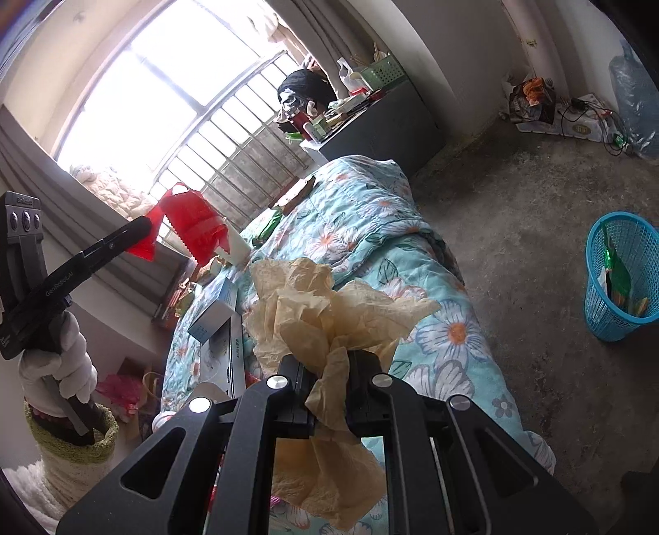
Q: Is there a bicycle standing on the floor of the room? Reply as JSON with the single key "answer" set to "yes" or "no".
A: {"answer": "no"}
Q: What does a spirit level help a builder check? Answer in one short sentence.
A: It helps check whether a surface is truly horizontal or vertical.
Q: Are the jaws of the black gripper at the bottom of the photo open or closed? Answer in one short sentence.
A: The gripper is closed on the crumpled material it is holding.
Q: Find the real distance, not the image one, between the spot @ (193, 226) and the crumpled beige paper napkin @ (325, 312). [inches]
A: 6.3 in
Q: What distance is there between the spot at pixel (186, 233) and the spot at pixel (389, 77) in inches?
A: 46.6 in
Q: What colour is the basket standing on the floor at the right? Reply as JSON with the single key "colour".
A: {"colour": "blue"}
